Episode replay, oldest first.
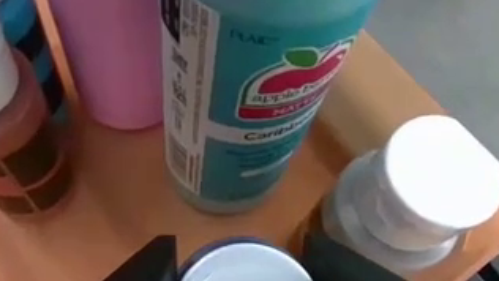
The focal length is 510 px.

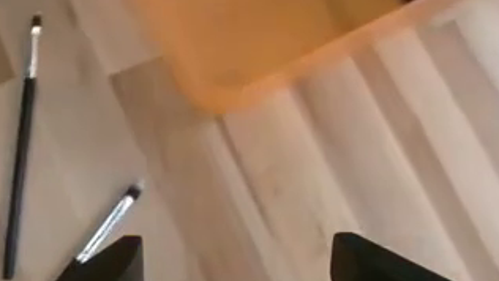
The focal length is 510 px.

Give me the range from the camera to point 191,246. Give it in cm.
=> 26 centimetres
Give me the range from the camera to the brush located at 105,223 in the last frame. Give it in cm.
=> 25 centimetres
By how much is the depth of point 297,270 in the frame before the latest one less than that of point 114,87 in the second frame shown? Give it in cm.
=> 18 centimetres
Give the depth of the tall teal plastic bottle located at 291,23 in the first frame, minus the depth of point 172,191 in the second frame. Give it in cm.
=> -17 centimetres
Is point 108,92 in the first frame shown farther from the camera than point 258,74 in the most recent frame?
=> Nope
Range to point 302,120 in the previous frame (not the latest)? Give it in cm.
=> 14 centimetres
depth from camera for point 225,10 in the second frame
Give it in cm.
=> 30 centimetres
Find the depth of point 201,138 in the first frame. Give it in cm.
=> 15 centimetres
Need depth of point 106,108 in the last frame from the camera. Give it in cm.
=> 27 centimetres
